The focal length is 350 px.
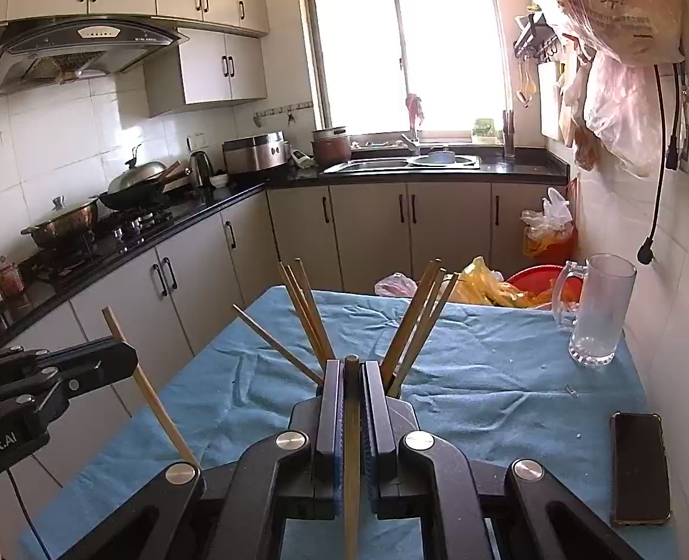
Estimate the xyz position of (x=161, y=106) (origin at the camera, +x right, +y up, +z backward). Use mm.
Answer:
(-936, 888, -1476)

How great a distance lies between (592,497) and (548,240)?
1054 mm

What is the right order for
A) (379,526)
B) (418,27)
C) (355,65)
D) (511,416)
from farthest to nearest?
1. (355,65)
2. (418,27)
3. (511,416)
4. (379,526)

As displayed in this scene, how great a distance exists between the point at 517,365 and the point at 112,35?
59.46 inches

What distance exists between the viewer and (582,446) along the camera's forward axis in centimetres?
30.7

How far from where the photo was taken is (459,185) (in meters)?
1.381

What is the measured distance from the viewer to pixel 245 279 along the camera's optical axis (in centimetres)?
164.5

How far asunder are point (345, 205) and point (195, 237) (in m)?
0.693

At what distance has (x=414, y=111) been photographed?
5.393 ft

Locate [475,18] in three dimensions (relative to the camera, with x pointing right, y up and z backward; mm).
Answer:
(733, 1465, -1480)

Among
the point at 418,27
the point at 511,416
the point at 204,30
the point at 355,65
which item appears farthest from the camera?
the point at 355,65

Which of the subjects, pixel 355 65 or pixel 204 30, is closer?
pixel 204 30

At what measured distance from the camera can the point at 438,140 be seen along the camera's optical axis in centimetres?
188.0

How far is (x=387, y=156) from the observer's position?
6.292 feet

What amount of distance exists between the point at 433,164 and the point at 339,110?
876 millimetres

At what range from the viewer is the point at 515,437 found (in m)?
0.347

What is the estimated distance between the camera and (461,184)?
4.509 ft

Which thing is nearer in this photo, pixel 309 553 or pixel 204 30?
pixel 309 553

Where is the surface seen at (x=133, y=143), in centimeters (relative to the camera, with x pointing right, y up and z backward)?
(-107.8, 69.4, -147.1)

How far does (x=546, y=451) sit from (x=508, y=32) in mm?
1940

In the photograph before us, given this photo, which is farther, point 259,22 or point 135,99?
point 259,22

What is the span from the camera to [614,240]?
722mm

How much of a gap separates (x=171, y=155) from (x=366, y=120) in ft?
3.885
